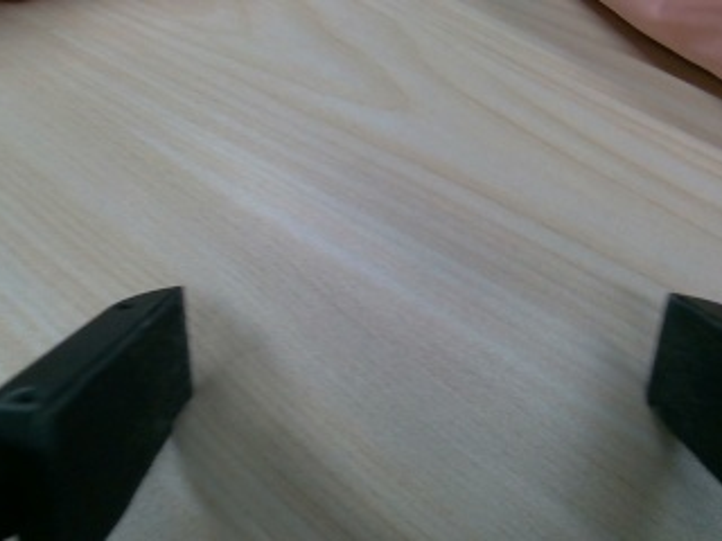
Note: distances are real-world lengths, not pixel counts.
The distance separating the point at (x=125, y=499) and the point at (x=533, y=262) is roughly 0.091 m.
Relative to the camera, the point at (x=7, y=215) sits at a depth of 0.119 m.
Measured point to point, the point at (x=547, y=352) and the point at (x=348, y=436) are 0.045 m apart.
The depth of the point at (x=125, y=499) is 0.068 m.
In this image, the depth of the point at (x=533, y=262) is roughly 0.112 m.
Measured from the camera, the point at (x=348, y=436) is 0.095 m away.
